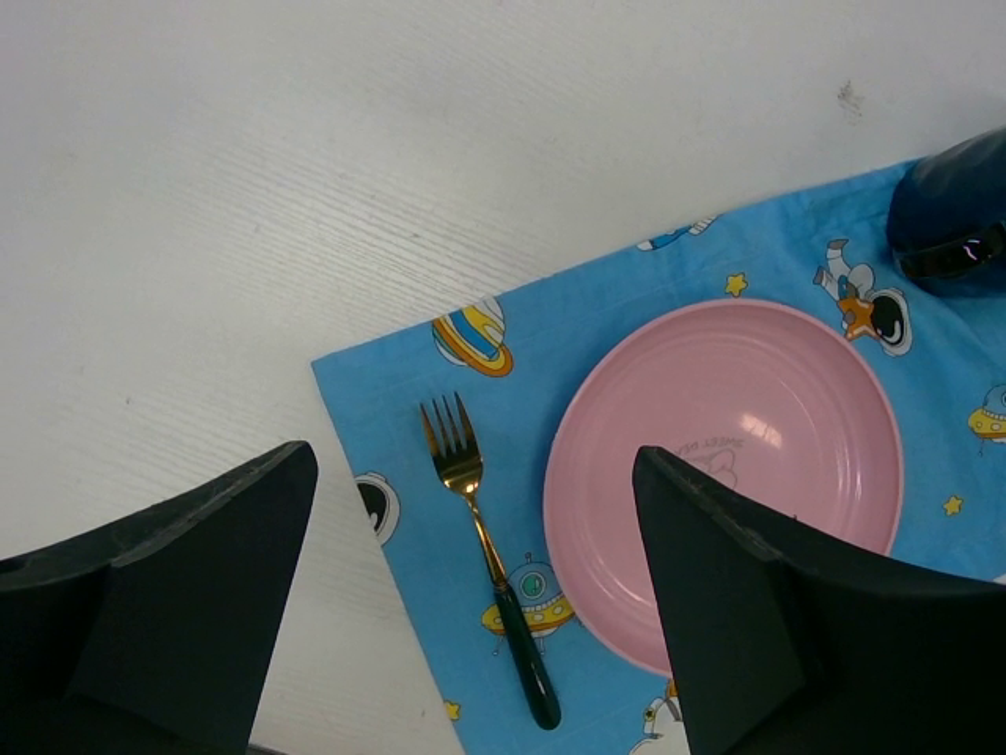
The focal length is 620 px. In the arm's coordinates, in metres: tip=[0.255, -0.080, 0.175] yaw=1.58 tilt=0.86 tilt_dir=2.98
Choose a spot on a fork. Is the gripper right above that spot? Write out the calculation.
Fork: pixel (456, 455)
Where the gripper would land: (423, 406)
Error right in the image ≈ 0.016 m
Error up in the image ≈ -0.024 m
Image right, in the arm's axes = (cos(yaw), sin(yaw)) = (cos(1.58), sin(1.58)) = (-0.009, 1.000)
Image up, in the arm's axes = (-sin(yaw), cos(yaw)) = (-1.000, -0.009)
Move = error right * image right + error up * image up = 0.016 * (-0.009, 1.000) + (-0.024) * (-1.000, -0.009) = (0.024, 0.016) m
Target = tip + move = (0.255, -0.080) + (0.024, 0.016) = (0.279, -0.064) m
Length of the move = sqrt(0.024^2 + 0.016^2) = 0.029 m
Lined up (within 0.02 m)? 0.029 >= 0.02, so no
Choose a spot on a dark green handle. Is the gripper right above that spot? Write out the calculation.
Dark green handle: pixel (536, 683)
Where the gripper would land: (423, 406)
Error right in the image ≈ 0.058 m
Error up in the image ≈ -0.146 m
Image right, in the arm's axes = (cos(yaw), sin(yaw)) = (cos(1.58), sin(1.58)) = (-0.009, 1.000)
Image up, in the arm's axes = (-sin(yaw), cos(yaw)) = (-1.000, -0.009)
Move = error right * image right + error up * image up = 0.058 * (-0.009, 1.000) + (-0.146) * (-1.000, -0.009) = (0.145, 0.059) m
Target = tip + move = (0.255, -0.080) + (0.145, 0.059) = (0.400, -0.021) m
Length of the move = sqrt(0.145^2 + 0.059^2) = 0.157 m
Lined up (within 0.02 m)? 0.157 >= 0.02, so no
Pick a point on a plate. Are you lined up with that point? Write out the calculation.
Plate: pixel (742, 386)
Where the gripper would land: (423, 406)
Error right in the image ≈ 0.169 m
Error up in the image ≈ 0.010 m
Image right, in the arm's axes = (cos(yaw), sin(yaw)) = (cos(1.58), sin(1.58)) = (-0.009, 1.000)
Image up, in the arm's axes = (-sin(yaw), cos(yaw)) = (-1.000, -0.009)
Move = error right * image right + error up * image up = 0.169 * (-0.009, 1.000) + 0.010 * (-1.000, -0.009) = (-0.012, 0.169) m
Target = tip + move = (0.255, -0.080) + (-0.012, 0.169) = (0.243, 0.089) m
Length of the move = sqrt((-0.012)^2 + 0.169^2) = 0.169 m
Lined up (within 0.02 m)? 0.169 >= 0.02, so no
